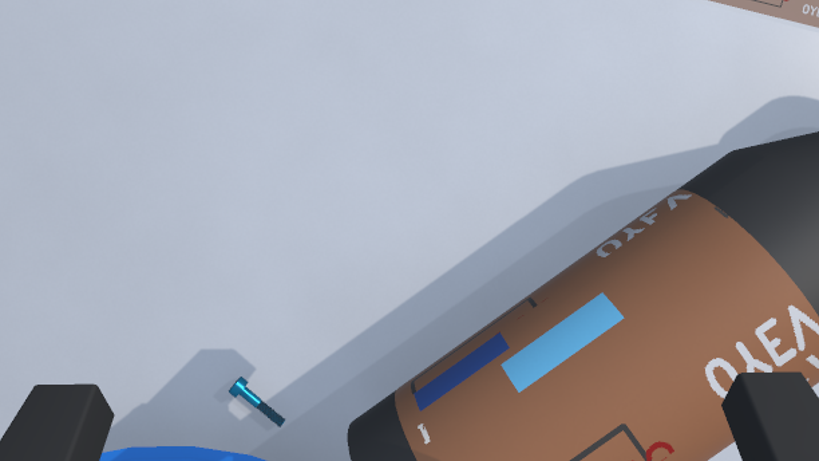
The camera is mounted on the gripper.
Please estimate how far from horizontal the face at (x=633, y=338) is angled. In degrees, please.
32°

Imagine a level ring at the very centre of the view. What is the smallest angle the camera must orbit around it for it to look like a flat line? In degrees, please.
83°

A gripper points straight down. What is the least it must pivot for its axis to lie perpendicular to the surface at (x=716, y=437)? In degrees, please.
34°

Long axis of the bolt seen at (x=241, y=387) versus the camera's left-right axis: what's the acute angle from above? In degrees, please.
40°

